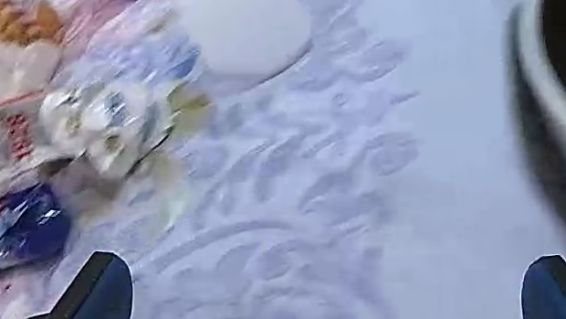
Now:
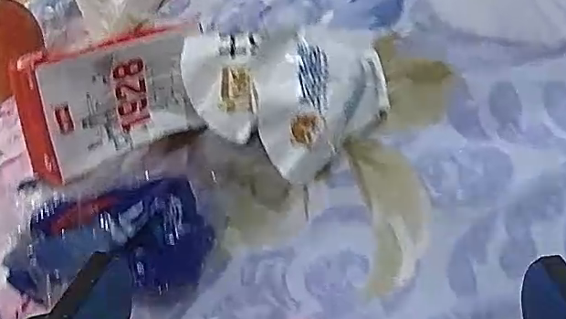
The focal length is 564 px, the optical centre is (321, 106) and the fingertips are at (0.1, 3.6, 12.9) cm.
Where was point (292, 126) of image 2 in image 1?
[106, 142]
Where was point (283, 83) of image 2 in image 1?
[97, 116]
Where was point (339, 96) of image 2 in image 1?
[136, 122]
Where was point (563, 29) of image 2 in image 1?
[271, 64]
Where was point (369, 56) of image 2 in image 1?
[160, 97]
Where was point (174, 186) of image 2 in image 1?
[45, 187]
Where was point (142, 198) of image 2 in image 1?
[26, 198]
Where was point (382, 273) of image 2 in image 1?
[160, 224]
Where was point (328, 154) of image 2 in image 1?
[133, 160]
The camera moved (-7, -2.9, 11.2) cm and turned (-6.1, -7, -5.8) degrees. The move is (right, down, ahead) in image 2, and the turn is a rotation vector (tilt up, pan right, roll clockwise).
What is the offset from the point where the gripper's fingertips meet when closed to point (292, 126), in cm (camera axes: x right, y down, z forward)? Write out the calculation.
Match in image 1: (106, 142)
Lens distortion: too large to triangulate
Depth by eye ~ 18.6 cm
Right of the camera = (x - centre x) * depth / focal length = (292 - 321) * 18.6 / 564 = -1.0 cm
Down from the camera = (y - centre y) * depth / focal length = (126 - 106) * 18.6 / 564 = 0.7 cm
Offset = (right, down, depth) - fingertips = (-1.0, 0.7, 18.6) - (0.1, 3.6, 12.9) = (-1.1, -2.9, 5.7) cm
Between the fingers? no
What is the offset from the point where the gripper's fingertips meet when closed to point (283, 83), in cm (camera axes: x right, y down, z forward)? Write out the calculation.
Match in image 1: (97, 116)
Lens distortion: too large to triangulate
Depth by eye ~ 18.6 cm
Right of the camera = (x - centre x) * depth / focal length = (283 - 321) * 18.6 / 564 = -1.3 cm
Down from the camera = (y - centre y) * depth / focal length = (83 - 106) * 18.6 / 564 = -0.8 cm
Offset = (right, down, depth) - fingertips = (-1.3, -0.8, 18.6) - (0.1, 3.6, 12.9) = (-1.4, -4.4, 5.7) cm
Between the fingers? no
